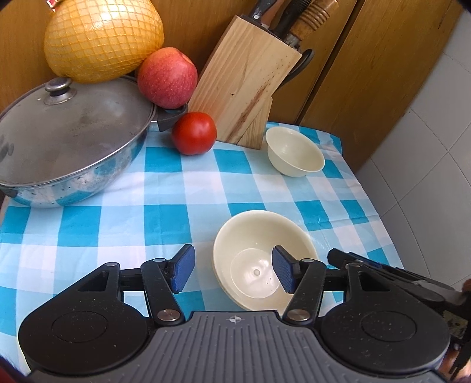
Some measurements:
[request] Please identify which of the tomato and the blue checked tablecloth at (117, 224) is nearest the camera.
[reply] the blue checked tablecloth
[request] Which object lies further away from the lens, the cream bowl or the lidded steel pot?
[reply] the cream bowl
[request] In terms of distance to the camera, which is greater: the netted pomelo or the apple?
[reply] the apple
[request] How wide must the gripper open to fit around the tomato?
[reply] 6.9 cm
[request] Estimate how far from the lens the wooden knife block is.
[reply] 30.3 cm
